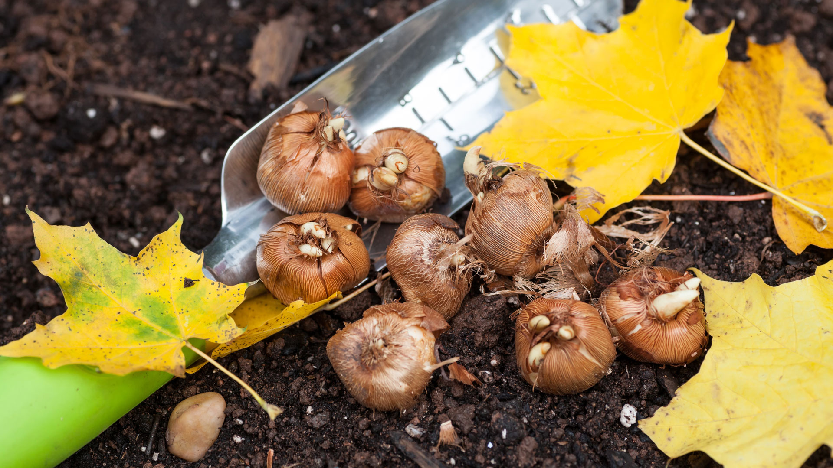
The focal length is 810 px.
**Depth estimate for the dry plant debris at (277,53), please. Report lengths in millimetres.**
285 mm

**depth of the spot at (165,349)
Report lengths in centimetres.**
20 cm

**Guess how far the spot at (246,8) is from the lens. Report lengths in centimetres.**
30 cm

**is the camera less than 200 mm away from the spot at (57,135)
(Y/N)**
N

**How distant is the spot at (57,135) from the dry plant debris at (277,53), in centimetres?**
8 cm

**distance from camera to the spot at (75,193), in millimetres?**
263 mm

